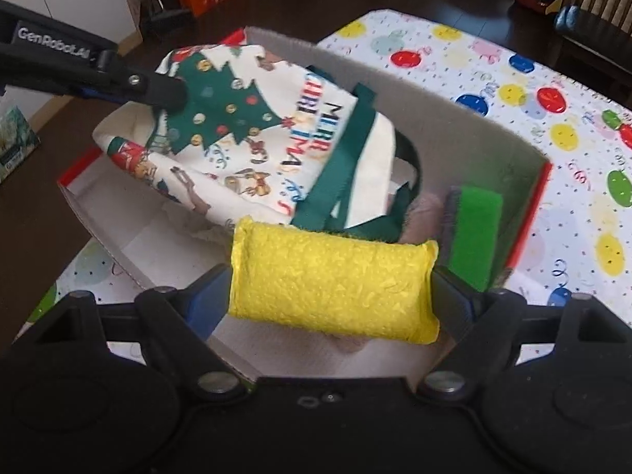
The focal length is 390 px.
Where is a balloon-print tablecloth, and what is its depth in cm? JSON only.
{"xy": [599, 150], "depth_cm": 37.2}
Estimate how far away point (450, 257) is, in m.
0.195
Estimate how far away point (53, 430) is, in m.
0.038
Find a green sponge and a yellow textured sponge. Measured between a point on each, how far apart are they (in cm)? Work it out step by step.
Green sponge: at (475, 233), depth ≈ 19.2 cm
Yellow textured sponge: at (336, 284), depth ≈ 13.2 cm
Offset in the image plane ≈ 7.4 cm
Depth offset = 19.2 - 13.2 = 6.0 cm
Total distance = √(offset in the image plane² + depth offset²) = √(7.4² + 6.0²) = 9.5 cm
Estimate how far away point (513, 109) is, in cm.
40.7
